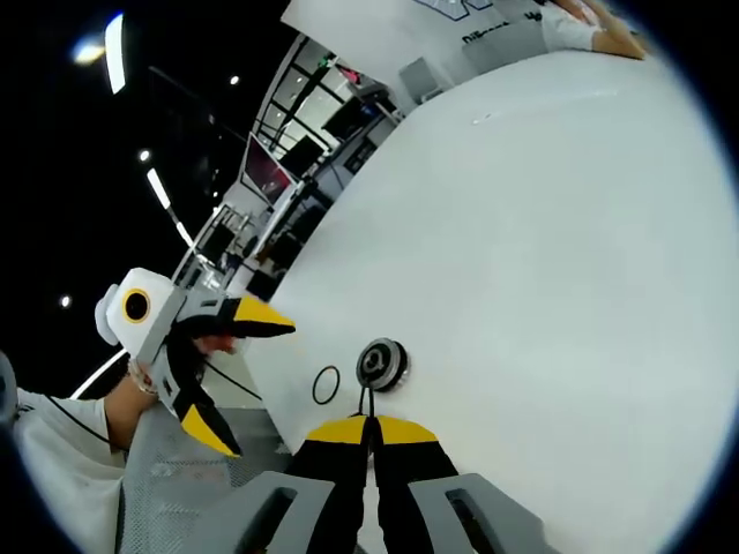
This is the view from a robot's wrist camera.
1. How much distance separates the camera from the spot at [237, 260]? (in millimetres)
Its depth is about 3565 mm.
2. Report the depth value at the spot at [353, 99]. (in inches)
Around 91.7 in.
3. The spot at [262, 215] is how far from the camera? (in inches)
I'd estimate 190.6 in.
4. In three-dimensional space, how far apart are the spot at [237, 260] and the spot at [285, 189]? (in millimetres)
roughly 3461 mm
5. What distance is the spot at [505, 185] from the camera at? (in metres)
The depth is 0.202 m.
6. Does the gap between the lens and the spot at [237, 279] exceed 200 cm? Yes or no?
Yes
